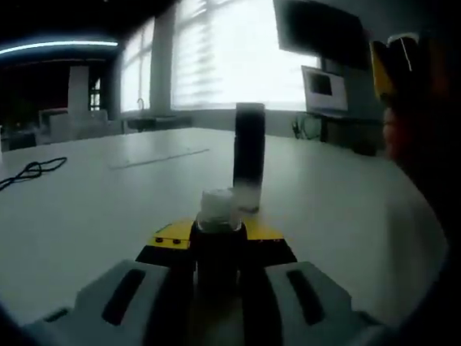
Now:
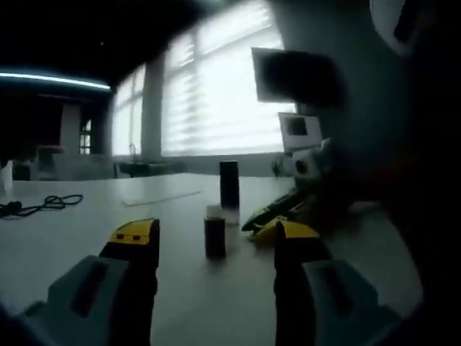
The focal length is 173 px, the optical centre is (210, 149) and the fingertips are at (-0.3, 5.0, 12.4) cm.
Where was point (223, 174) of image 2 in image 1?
[240, 130]
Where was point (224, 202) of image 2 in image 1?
[238, 174]
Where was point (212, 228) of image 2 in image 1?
[210, 236]
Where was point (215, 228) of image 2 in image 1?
[215, 236]
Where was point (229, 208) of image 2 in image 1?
[246, 182]
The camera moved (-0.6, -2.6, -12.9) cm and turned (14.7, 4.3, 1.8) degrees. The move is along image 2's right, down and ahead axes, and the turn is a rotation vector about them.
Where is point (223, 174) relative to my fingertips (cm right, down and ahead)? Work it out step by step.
Same point in image 1: (240, 130)
Lens distortion: small
With the camera's turn undone = (240, 130) rotated by (-14.7, -4.3, -1.8) degrees = (227, 174)
Shift in x = 227 - 223 = 4 px, too small to triangulate
Estimated depth ≈ 31.0 cm
Right of the camera = (x - centre x) × depth / focal length = (223 - 210) × 31.0 / 173 = 2.3 cm
Down from the camera = (y - centre y) × depth / focal length = (174 - 149) × 31.0 / 173 = 4.5 cm
Offset = (right, down, depth) - fingertips = (2.3, 4.5, 31.0) - (-0.3, 5.0, 12.4) = (2.6, -0.5, 18.6) cm
Would the fingertips close on that exact spot? no
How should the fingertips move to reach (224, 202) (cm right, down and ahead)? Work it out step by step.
Same point in image 1: (238, 174)
Lens distortion: too large to triangulate
Estimated depth ≈ 30.9 cm
Right of the camera ≈ 2.6 cm
Down from the camera ≈ 9.8 cm
Offset = (right, down, depth) - fingertips = (2.6, 9.8, 30.9) - (-0.3, 5.0, 12.4) = (2.9, 4.8, 18.5) cm
Would the fingertips close on that exact spot? no
